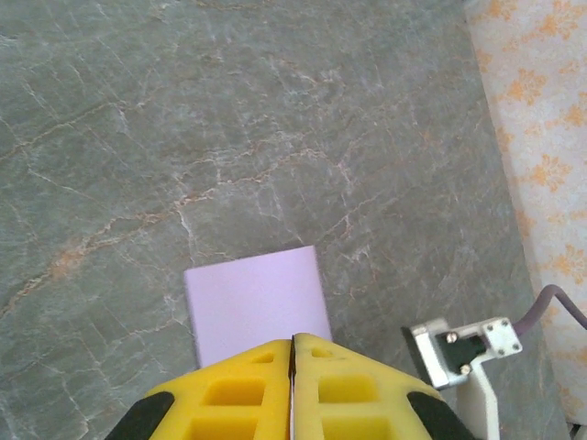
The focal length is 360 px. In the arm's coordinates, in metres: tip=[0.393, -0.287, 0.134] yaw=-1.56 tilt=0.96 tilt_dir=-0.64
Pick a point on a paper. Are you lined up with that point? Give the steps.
Paper: pixel (248, 302)
Where the gripper would land if it went straight down: (143, 337)
Offset right in the picture ≈ 0.061 m
Offset up in the picture ≈ 0.018 m
Picture right, in the arm's axes = (cos(yaw), sin(yaw)) = (cos(-1.56), sin(-1.56)) = (0.011, -1.000)
Picture up, in the arm's axes = (-sin(yaw), cos(yaw)) = (1.000, 0.011)
Move = offset right * picture right + offset up * picture up = 0.061 * (0.011, -1.000) + 0.018 * (1.000, 0.011) = (0.019, -0.061) m
Goal = tip + move = (0.393, -0.287) + (0.019, -0.061) = (0.412, -0.348) m
Distance to move = sqrt(0.019^2 + (-0.061)^2) = 0.064 m
Lined up (within 0.02 m)? 0.064 >= 0.02, so no
